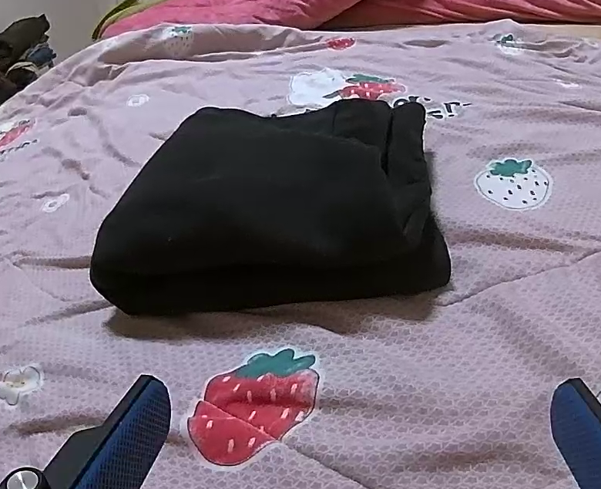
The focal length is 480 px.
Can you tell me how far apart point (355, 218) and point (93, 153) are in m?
0.402

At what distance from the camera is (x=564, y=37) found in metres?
0.633

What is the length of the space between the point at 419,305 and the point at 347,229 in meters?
0.055

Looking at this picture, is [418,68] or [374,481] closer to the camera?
[374,481]

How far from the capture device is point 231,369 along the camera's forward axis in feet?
0.734

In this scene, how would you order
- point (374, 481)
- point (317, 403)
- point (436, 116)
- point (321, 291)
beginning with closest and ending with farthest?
point (374, 481) → point (317, 403) → point (321, 291) → point (436, 116)

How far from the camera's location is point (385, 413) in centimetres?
18.2

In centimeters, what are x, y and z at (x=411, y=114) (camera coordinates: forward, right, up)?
(35.1, 8.5, 10.1)

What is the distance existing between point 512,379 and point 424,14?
0.945m

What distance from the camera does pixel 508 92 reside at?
479mm

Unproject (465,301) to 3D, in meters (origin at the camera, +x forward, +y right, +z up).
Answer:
(0.235, 0.085, -0.030)

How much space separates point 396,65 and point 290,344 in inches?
20.11

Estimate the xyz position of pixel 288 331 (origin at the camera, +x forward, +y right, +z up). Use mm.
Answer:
(239, -6, -44)

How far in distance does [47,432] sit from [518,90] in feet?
1.790

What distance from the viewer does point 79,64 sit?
0.785m

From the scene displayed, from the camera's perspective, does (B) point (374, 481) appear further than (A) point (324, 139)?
No

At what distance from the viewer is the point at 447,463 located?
0.509 feet

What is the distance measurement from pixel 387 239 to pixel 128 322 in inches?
6.34

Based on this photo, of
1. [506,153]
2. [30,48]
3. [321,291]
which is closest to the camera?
[321,291]

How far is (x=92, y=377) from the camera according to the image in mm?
231

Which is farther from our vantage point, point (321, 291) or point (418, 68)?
point (418, 68)

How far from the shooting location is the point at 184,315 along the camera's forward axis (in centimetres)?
26.8

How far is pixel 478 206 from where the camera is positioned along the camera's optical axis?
0.313m
